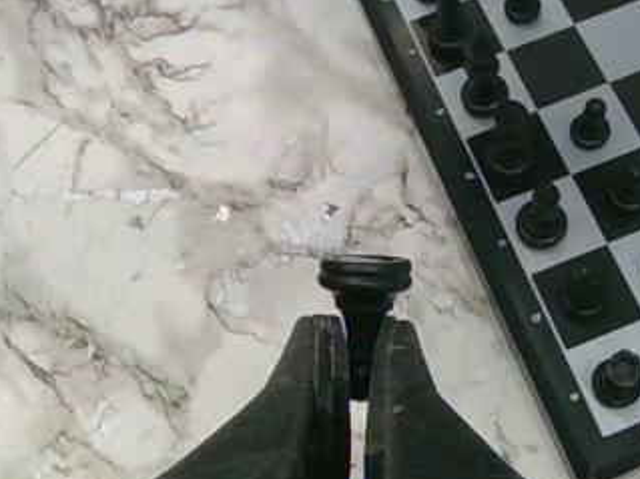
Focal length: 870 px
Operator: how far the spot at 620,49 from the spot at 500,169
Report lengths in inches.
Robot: 3.0 inches
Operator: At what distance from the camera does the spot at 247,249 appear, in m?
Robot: 0.366 metres
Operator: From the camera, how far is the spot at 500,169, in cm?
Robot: 33.6 centimetres
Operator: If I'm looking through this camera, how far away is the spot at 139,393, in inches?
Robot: 13.8 inches
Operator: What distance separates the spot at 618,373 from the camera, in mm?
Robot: 295 millimetres
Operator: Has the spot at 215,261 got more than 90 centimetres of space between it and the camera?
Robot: no
